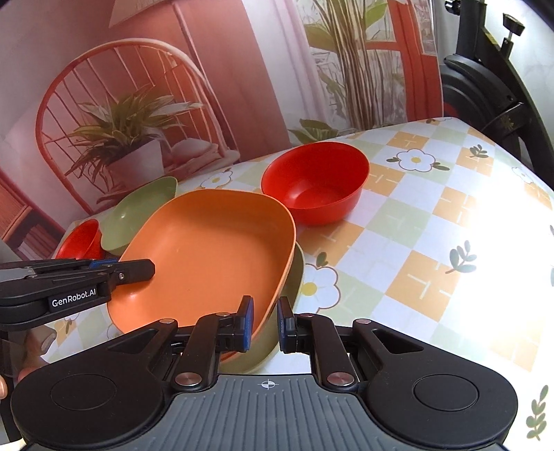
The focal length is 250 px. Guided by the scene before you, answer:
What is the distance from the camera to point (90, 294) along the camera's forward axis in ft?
0.444

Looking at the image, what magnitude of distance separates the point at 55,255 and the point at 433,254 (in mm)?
723

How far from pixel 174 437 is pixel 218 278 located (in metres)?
0.149

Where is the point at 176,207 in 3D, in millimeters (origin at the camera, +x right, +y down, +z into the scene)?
(-77, -31, 217)

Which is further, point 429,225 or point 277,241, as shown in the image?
point 429,225

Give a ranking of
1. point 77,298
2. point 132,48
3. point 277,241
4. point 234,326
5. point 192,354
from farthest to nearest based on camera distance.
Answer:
point 132,48
point 277,241
point 77,298
point 234,326
point 192,354

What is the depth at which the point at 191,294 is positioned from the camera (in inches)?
7.18

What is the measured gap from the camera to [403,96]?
1.489ft

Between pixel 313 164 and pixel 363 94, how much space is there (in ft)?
1.008

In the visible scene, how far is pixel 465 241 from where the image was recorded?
20.7 cm

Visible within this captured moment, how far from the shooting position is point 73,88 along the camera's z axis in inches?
13.16

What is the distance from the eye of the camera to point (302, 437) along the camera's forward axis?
0.128ft

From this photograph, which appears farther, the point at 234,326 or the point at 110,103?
the point at 110,103

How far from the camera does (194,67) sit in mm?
389

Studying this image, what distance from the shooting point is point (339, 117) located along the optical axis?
1.654 ft

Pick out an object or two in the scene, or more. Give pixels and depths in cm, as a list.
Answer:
- green plate [294, 281]: 21.9 cm
- orange plate [207, 256]: 19.9 cm
- flowered tablecloth [432, 243]: 22.2 cm

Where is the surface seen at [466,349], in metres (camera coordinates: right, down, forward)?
(0.165, 0.087, 0.150)

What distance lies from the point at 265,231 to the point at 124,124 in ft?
1.486
